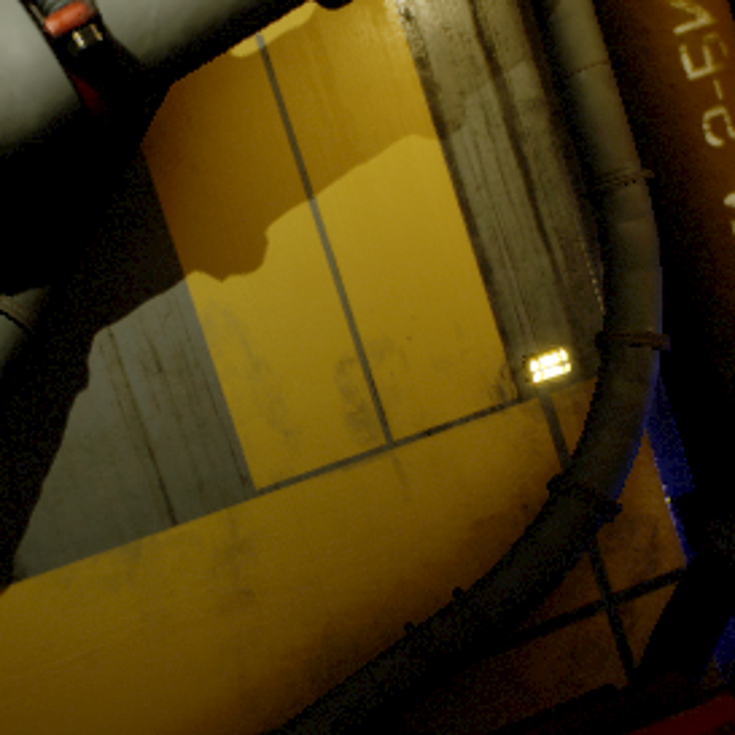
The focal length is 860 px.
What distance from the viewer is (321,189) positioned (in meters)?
3.90

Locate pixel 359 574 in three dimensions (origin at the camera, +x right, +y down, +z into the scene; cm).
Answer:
(-5, 95, 393)

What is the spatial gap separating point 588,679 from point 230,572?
180 centimetres

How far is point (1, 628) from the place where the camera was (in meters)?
3.56

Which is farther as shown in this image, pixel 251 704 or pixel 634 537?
pixel 634 537

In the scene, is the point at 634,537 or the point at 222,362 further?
the point at 634,537

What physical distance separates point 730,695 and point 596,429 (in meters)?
1.20

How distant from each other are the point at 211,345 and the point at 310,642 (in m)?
1.41

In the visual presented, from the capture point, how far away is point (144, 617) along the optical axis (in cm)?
370

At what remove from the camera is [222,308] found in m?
3.79

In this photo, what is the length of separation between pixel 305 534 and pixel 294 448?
39cm

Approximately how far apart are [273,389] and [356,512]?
68 centimetres

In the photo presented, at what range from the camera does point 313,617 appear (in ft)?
12.7

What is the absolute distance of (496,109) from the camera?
410 cm

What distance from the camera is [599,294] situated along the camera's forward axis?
422cm

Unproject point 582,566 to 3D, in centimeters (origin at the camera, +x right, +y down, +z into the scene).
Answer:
(101, 95, 419)

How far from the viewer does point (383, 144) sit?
397 centimetres

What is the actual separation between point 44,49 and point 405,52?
1956 mm

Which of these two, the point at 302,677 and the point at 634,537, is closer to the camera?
the point at 302,677

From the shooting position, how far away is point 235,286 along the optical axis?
12.5 feet

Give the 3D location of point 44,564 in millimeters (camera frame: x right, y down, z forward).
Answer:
(-1405, 852, 3602)
